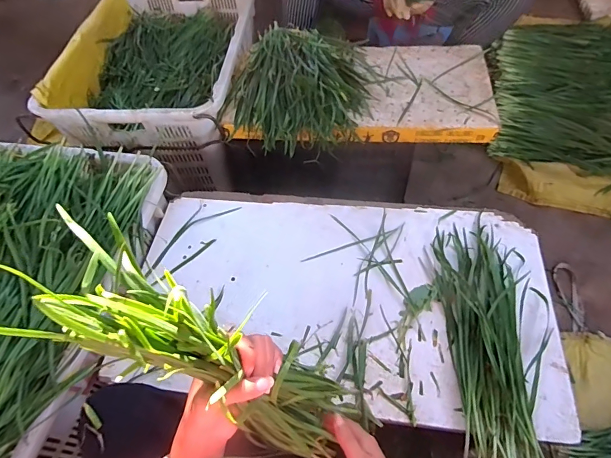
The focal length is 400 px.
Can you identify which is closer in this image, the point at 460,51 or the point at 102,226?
the point at 102,226

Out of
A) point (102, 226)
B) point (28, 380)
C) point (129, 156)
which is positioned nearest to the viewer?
point (28, 380)

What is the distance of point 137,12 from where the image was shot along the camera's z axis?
1.261 m

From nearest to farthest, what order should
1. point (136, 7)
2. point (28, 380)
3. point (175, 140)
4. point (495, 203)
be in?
point (28, 380), point (175, 140), point (495, 203), point (136, 7)

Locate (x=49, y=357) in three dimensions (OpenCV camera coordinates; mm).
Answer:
(-359, 180, 563)

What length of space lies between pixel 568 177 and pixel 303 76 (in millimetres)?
777

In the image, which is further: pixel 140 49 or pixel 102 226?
pixel 140 49

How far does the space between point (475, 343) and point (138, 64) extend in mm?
1127

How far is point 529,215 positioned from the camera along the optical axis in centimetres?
104.6

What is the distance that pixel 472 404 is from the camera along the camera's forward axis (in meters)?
0.556

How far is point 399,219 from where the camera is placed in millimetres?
751

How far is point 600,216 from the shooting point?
101.6cm

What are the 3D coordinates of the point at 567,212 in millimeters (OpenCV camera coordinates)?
(698, -45, 1046)

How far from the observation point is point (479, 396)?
557 mm

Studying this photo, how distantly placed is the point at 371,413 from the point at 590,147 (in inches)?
39.42

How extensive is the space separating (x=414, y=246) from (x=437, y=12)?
2.542 ft

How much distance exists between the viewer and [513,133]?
1131 millimetres

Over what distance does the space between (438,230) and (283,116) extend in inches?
16.50

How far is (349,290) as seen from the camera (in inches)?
26.71

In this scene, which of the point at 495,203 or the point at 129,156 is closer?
the point at 129,156

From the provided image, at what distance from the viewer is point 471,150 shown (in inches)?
46.70

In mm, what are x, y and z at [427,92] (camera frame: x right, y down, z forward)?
(289, -323, 931)

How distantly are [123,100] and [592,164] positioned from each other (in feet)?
4.187
